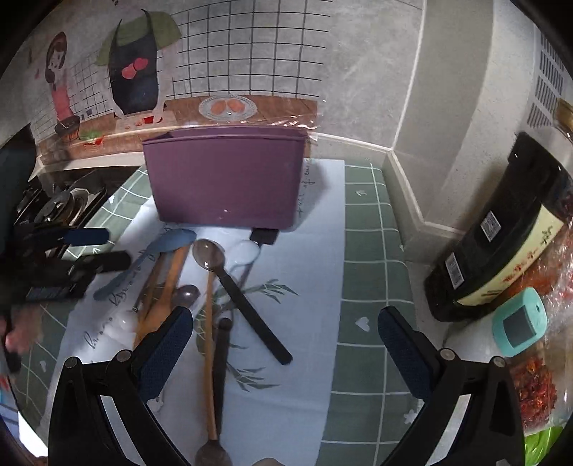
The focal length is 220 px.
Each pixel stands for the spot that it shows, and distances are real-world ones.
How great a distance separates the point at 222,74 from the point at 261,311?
14.97 inches

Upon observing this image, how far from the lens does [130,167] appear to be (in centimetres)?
35.5

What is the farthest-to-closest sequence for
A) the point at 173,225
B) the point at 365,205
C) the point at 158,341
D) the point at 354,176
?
the point at 354,176, the point at 365,205, the point at 173,225, the point at 158,341

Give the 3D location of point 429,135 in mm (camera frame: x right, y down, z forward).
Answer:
(183, -137, 211)

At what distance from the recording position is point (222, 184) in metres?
0.219

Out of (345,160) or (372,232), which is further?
(345,160)

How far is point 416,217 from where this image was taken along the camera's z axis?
9.05 inches

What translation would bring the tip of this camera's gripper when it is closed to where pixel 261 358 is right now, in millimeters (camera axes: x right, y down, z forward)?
(-22, 64, 43)

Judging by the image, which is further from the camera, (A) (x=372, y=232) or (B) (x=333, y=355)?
(A) (x=372, y=232)

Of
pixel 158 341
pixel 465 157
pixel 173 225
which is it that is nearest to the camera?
pixel 158 341

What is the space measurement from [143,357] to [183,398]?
0.123 metres

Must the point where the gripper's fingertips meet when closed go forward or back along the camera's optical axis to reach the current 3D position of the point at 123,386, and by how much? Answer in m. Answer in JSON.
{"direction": "back", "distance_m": 0.084}

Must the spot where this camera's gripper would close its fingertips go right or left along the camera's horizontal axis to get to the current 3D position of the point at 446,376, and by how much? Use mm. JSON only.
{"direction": "right", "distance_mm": 53}

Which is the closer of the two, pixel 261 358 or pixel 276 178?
pixel 261 358

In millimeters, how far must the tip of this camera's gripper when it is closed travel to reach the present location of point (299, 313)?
82

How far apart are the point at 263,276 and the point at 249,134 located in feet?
0.464

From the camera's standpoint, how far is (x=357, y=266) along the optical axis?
235mm

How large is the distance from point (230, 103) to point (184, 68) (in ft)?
0.404

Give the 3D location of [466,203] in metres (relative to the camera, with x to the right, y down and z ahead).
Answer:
(0.205, -0.046, 0.184)

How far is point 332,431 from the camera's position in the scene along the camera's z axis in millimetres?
129

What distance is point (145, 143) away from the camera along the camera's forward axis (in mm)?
178

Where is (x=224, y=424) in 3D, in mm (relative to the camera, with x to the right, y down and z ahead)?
(-50, 146, 129)

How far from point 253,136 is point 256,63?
0.218 meters

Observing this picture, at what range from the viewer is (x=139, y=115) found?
14.02 inches

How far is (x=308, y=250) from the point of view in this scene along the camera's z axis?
0.252 meters

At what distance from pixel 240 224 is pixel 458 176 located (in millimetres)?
256

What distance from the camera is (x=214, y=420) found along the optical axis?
125 millimetres
